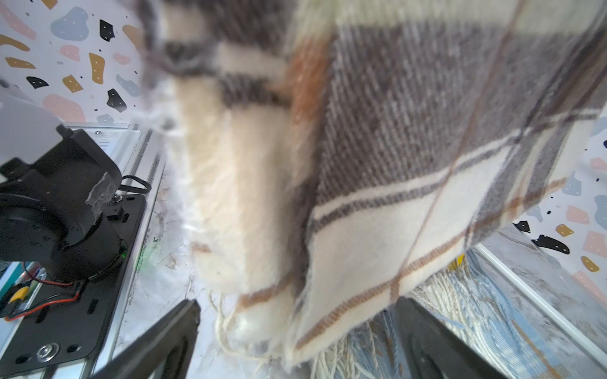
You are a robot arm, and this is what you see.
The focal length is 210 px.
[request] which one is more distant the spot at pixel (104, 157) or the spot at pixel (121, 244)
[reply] the spot at pixel (121, 244)
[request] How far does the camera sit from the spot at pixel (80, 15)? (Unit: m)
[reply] roughly 0.344 m
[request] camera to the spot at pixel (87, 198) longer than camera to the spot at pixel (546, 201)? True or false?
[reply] false
